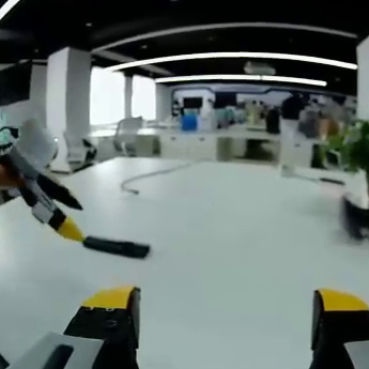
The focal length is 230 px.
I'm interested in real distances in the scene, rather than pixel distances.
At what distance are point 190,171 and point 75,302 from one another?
0.78 metres

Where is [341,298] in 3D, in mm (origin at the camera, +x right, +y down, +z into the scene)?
(68, 53, 74)

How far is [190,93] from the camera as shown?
16.789ft

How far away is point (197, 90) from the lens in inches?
199.09

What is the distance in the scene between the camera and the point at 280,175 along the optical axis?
3.010 ft

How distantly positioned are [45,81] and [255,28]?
14.452ft

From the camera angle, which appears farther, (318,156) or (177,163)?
(318,156)

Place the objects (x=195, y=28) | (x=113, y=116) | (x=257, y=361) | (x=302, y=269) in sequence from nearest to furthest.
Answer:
(x=257, y=361), (x=302, y=269), (x=195, y=28), (x=113, y=116)

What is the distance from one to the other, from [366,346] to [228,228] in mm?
460

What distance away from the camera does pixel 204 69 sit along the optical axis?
4917 millimetres

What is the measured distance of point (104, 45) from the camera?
3.88 metres

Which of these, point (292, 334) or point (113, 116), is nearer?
point (292, 334)

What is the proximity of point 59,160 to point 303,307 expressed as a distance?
4843mm

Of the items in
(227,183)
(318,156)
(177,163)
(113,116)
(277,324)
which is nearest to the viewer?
(277,324)

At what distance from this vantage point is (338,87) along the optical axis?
4.19 metres

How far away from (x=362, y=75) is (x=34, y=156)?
13.173ft

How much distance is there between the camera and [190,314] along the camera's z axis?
26.8 cm

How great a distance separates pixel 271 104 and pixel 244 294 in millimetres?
5183

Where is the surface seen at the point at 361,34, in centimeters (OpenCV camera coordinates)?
(265.6, -244.3, 215.6)

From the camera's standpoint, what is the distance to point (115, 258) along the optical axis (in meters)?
0.40

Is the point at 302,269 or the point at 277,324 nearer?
the point at 277,324

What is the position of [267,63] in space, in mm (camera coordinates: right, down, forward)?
(1889, -2924, 4587)

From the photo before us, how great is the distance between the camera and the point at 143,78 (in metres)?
5.21
